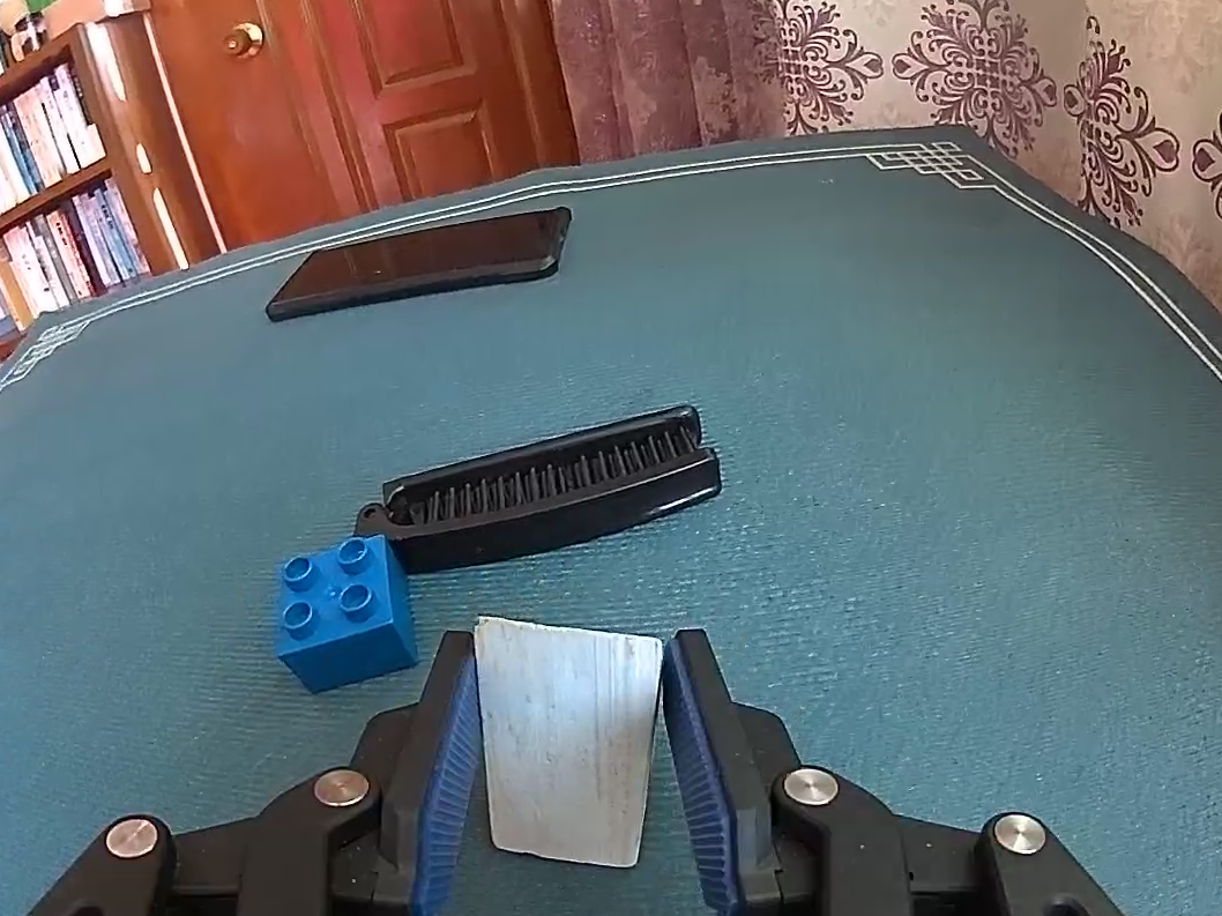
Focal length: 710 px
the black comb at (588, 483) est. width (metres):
0.030
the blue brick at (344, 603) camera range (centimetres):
16.3
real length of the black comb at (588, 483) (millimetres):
90
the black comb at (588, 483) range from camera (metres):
0.188
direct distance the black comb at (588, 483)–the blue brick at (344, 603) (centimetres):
7.0
